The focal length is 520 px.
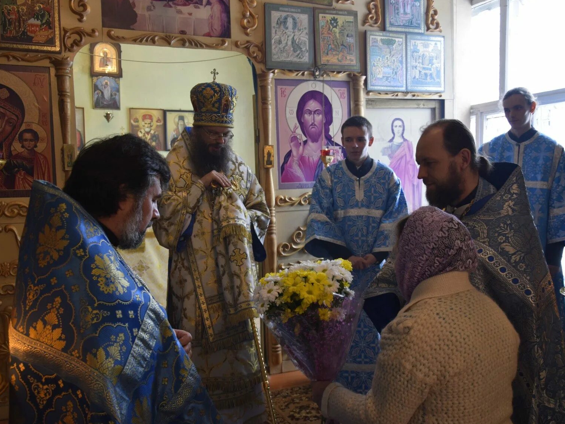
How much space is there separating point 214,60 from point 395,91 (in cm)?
182

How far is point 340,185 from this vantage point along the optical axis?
4.02 metres

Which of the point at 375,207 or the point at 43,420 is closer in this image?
the point at 43,420

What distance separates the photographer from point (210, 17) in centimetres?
436

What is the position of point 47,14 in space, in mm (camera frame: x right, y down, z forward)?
(-1752, -1473, 3845)

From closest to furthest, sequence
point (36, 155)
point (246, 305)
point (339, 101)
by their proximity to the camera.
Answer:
1. point (246, 305)
2. point (36, 155)
3. point (339, 101)

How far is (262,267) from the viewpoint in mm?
4714

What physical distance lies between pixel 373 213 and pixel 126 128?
2294 mm

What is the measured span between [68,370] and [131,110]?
3525 mm

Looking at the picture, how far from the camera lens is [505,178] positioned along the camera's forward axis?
2265 mm

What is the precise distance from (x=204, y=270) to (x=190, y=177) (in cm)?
61

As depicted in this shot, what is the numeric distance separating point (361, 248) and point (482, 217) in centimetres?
173

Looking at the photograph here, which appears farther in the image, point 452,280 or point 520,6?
point 520,6

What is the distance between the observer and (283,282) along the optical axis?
1.98 metres

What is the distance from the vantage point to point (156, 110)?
4.67 m

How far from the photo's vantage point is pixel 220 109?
10.9 ft

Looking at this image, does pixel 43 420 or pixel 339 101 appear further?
pixel 339 101

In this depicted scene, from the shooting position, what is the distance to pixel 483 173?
2.36 meters

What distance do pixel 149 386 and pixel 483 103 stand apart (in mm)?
4963

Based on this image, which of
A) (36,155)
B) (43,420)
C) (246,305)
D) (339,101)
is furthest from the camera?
(339,101)

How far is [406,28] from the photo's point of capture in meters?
5.19

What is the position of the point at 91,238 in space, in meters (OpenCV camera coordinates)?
(-0.57, 0.08, 1.54)

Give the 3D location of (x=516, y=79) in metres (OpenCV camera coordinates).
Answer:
(2.28, -1.29, 5.10)
